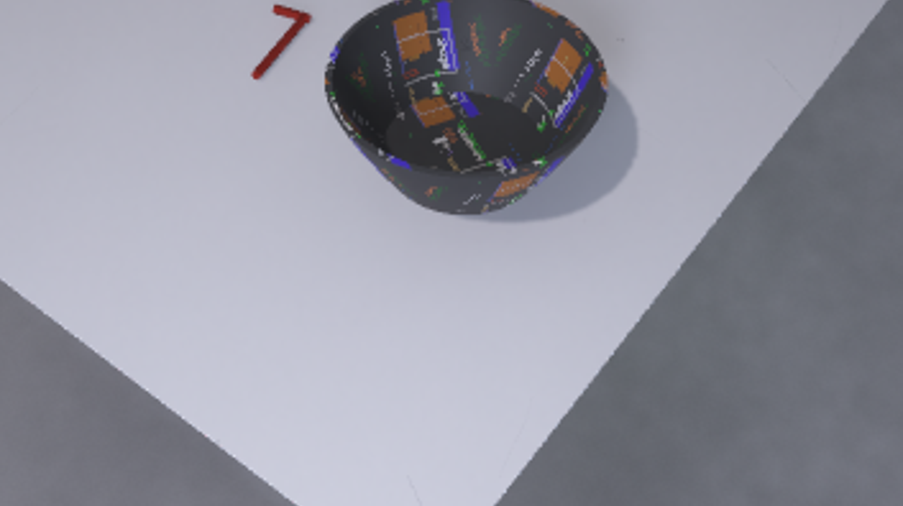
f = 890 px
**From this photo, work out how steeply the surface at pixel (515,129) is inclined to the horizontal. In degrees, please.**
0°

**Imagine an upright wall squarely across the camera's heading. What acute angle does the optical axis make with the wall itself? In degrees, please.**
39°

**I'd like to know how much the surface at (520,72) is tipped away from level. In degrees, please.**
62°

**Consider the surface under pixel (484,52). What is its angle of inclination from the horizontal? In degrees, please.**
63°

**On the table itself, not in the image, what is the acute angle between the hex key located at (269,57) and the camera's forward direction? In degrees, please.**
23°

